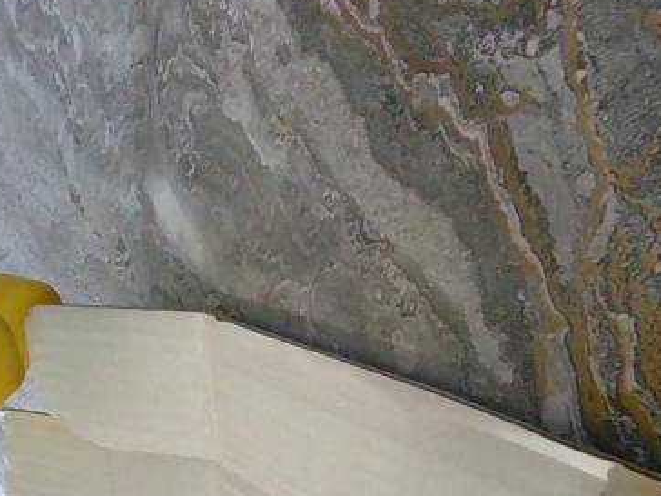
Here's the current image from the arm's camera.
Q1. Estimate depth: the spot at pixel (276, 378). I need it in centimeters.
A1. around 14 cm

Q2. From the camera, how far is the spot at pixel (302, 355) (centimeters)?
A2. around 13 cm

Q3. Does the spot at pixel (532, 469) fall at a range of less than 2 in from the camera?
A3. no

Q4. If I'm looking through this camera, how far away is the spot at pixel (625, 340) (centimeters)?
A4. around 9 cm

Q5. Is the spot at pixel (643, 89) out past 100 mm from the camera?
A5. no

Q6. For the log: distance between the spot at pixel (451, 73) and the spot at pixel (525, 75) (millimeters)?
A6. around 13 mm

